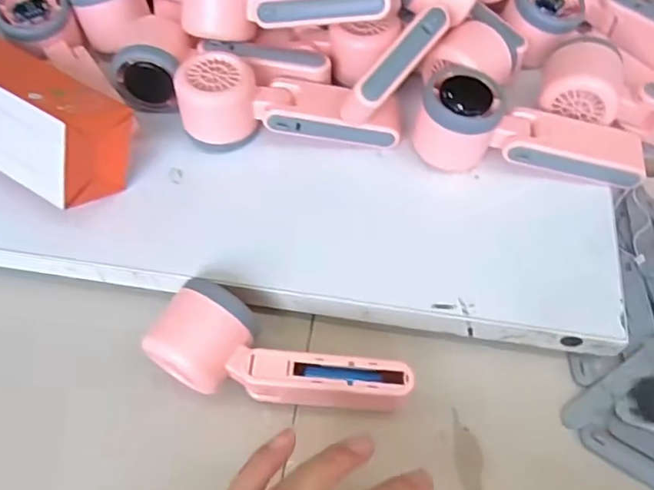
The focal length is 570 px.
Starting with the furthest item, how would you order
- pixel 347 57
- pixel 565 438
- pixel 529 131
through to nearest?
pixel 347 57 > pixel 529 131 > pixel 565 438

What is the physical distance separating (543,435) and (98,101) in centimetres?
36.1

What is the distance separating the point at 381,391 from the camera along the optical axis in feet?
1.101

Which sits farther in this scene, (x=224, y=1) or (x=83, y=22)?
(x=83, y=22)

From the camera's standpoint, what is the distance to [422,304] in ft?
1.224

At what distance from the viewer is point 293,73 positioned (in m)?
0.440

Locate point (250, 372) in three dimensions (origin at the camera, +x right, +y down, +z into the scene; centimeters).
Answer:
(-4.6, 7.6, 34.3)

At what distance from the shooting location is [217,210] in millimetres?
438

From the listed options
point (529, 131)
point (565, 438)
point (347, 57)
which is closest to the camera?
point (565, 438)

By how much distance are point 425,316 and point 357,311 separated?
0.045 metres

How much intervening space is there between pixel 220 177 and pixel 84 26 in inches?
7.22

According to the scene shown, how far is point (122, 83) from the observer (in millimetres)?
450

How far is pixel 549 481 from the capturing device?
343 mm

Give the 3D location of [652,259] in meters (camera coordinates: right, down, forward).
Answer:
(0.228, 0.010, 0.395)

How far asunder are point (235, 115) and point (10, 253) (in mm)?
183

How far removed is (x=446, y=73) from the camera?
413mm

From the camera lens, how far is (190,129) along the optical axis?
43.8 cm

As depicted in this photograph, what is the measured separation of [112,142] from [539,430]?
1.111ft

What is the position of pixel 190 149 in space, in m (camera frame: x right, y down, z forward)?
(-0.104, -0.074, 0.445)

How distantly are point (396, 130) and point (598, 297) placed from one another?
0.612 feet

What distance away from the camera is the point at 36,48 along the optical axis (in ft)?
1.539

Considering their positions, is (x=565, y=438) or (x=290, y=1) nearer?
(x=565, y=438)

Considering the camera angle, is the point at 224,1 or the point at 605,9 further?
the point at 605,9
